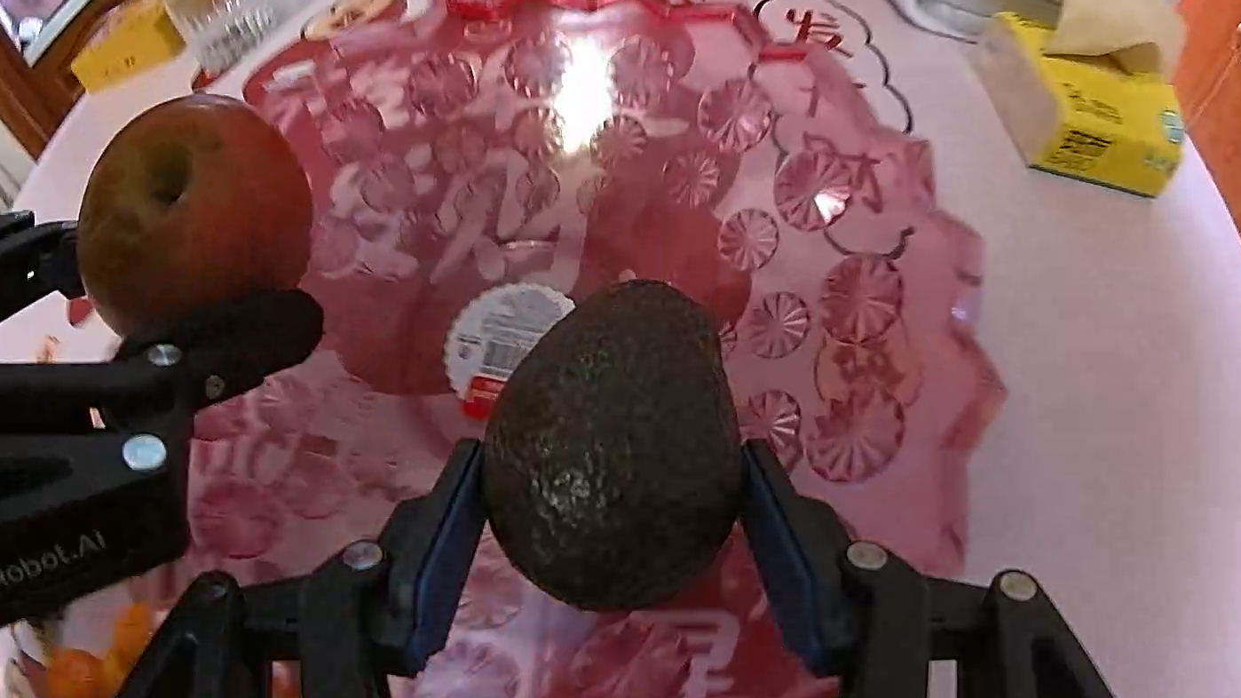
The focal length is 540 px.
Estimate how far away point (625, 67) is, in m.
0.203
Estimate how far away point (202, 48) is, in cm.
30.5
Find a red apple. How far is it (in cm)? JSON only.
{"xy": [199, 207], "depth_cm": 8.5}
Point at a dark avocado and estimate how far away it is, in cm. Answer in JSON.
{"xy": [612, 483], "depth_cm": 9.3}
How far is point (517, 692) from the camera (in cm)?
13.9
